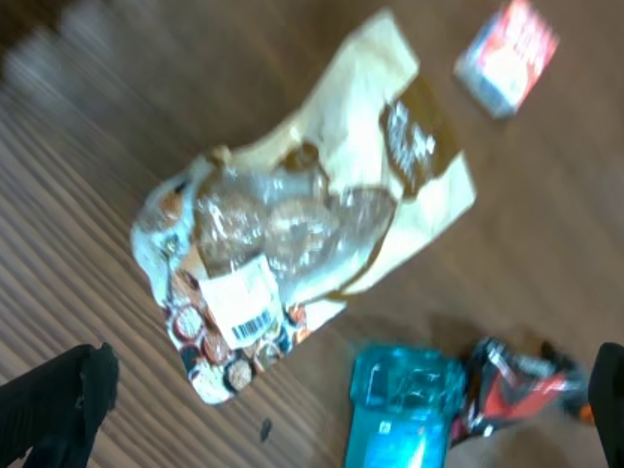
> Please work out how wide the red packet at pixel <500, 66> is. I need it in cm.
5.6 cm
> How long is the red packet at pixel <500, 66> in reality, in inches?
3.2 in
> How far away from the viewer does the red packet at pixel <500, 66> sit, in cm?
35.7 cm
